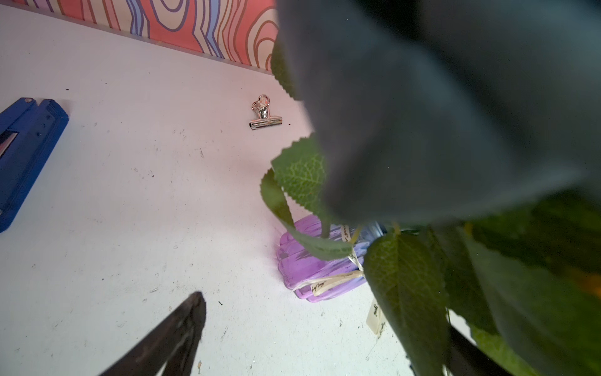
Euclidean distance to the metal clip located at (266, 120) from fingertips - 35 cm.
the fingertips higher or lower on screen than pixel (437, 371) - Higher.
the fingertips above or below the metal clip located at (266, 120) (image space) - Below.
